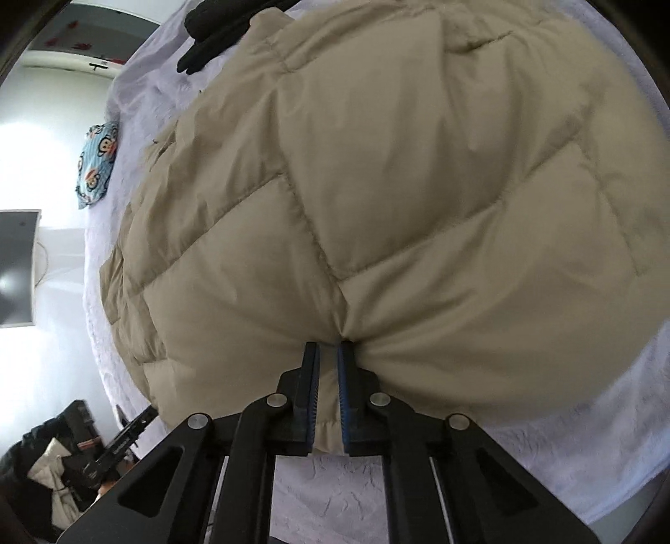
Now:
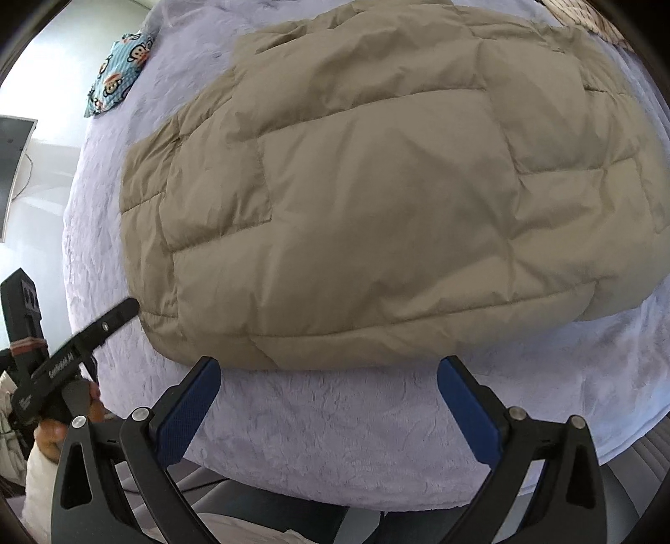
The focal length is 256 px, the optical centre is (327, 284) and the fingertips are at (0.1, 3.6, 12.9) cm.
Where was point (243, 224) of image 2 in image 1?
[159, 357]
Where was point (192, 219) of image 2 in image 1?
[136, 350]
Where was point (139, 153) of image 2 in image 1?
[106, 275]
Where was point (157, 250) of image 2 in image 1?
[132, 359]
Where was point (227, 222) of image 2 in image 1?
[151, 355]
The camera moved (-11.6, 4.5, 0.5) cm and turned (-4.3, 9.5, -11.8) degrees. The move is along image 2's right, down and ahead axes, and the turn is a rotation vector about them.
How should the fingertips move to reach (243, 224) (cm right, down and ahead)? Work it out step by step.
Match in image 1: (159, 357)
Lens distortion: too large to triangulate
Estimated depth ≈ 12.9 cm
Right of the camera ≈ -4.5 cm
Down from the camera ≈ -3.2 cm
From the fingertips = (right, down, depth) - fingertips = (-4.5, -3.2, 12.9) - (0.1, 3.6, 12.9) = (-4.6, -6.8, 0.0) cm
Between the fingers? no
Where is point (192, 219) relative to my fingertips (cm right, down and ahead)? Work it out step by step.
Match in image 1: (136, 350)
Lens distortion: too large to triangulate
Estimated depth ≈ 14.3 cm
Right of the camera ≈ -8.6 cm
Down from the camera ≈ -4.1 cm
From the fingertips = (right, down, depth) - fingertips = (-8.6, -4.1, 14.3) - (0.1, 3.6, 12.9) = (-8.7, -7.7, 1.4) cm
Between the fingers? no
